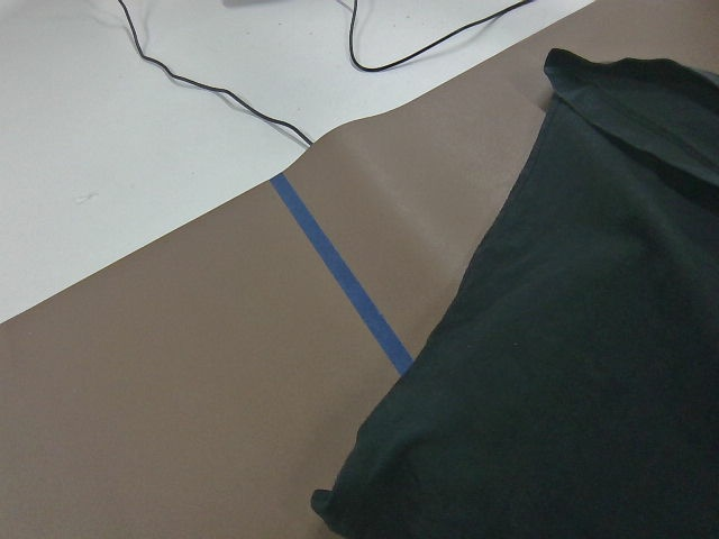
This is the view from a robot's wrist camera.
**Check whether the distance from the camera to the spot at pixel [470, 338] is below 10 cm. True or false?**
False

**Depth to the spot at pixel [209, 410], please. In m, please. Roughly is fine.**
0.28 m

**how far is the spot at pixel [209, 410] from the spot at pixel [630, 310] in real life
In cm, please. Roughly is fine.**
22 cm

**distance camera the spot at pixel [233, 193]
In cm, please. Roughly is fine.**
49 cm

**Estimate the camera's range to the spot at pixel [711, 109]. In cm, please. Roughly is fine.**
31 cm

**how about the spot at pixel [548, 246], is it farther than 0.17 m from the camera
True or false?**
True

